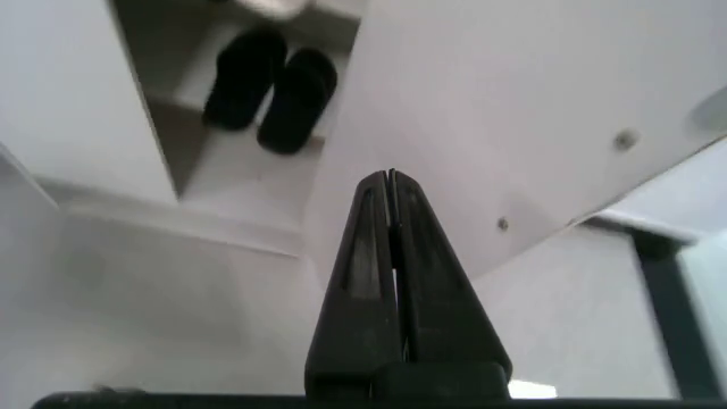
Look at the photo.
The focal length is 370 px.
Q: Looking at this photo, what's the depth of the spot at <270, 76>?
Options: 104cm | 60cm | 35cm
A: 60cm
